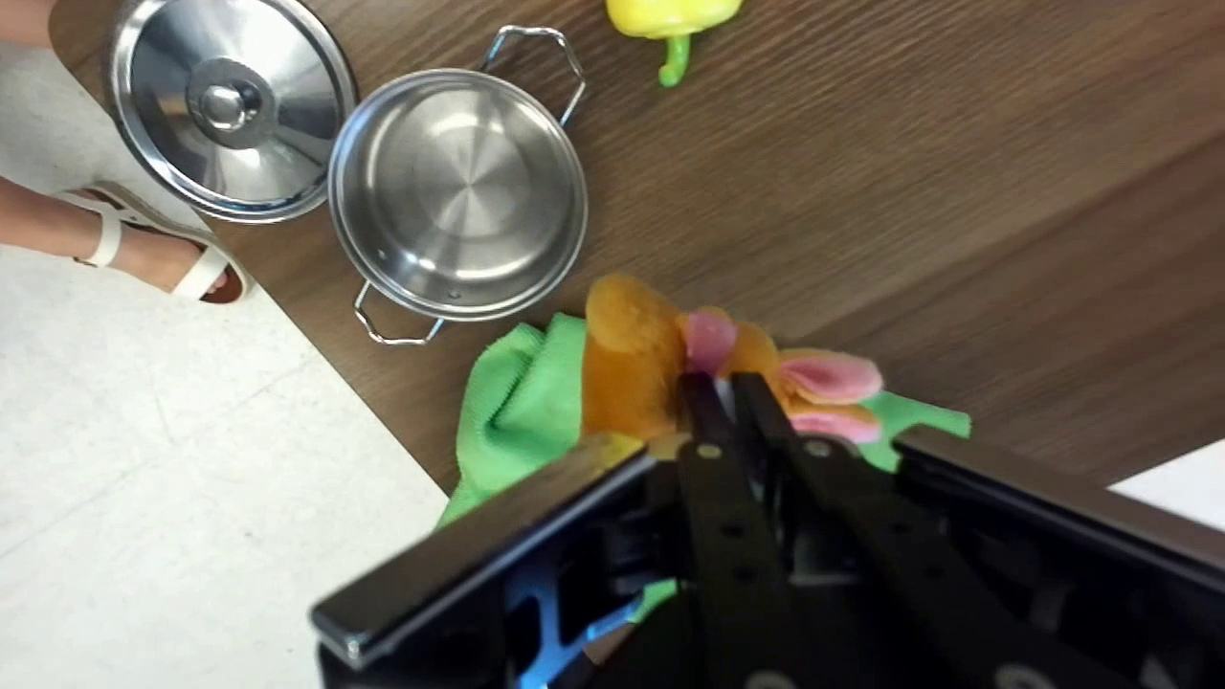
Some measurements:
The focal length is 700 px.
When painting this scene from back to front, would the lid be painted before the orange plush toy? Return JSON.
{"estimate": "yes"}
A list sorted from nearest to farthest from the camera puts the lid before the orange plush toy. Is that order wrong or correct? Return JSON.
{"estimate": "wrong"}
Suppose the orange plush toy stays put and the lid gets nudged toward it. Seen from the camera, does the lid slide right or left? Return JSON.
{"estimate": "right"}
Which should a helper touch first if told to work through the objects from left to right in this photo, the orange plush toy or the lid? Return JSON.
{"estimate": "the lid"}
